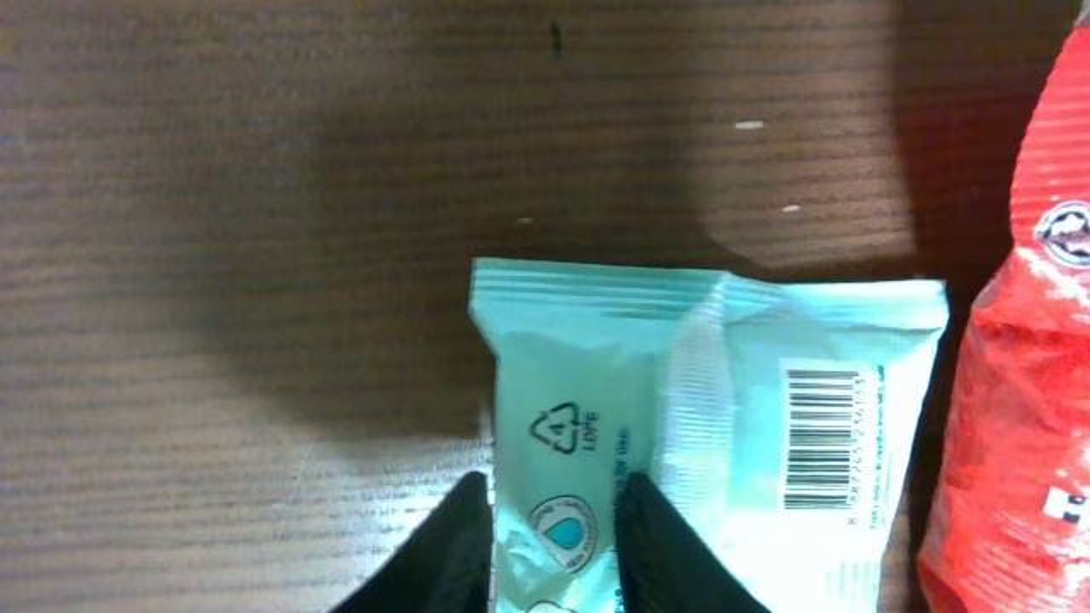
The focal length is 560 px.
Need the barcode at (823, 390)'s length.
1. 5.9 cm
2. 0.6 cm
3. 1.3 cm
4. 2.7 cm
4. 2.7 cm
